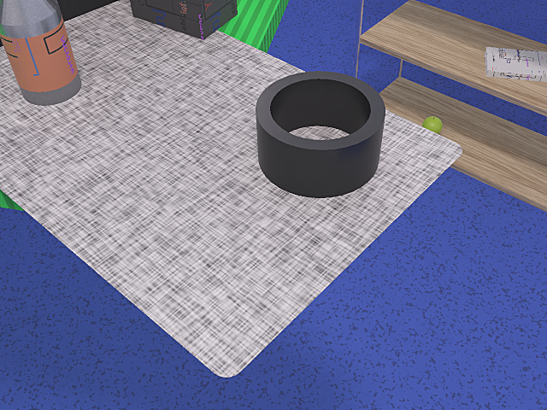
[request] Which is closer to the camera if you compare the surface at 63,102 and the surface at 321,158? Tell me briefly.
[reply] It looks like the surface at 321,158 is nearer.
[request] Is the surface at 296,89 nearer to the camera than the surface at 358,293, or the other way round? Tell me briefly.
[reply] The surface at 296,89 is closer to the camera.
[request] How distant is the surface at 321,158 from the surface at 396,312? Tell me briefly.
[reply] About 114.3 cm.
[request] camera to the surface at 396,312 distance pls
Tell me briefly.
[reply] Close to 150.2 cm.
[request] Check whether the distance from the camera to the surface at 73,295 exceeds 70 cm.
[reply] Yep
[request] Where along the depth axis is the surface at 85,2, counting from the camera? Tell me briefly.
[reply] Somewhere near 65.9 cm.
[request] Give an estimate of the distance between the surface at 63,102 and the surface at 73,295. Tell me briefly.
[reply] Close to 110.4 cm.
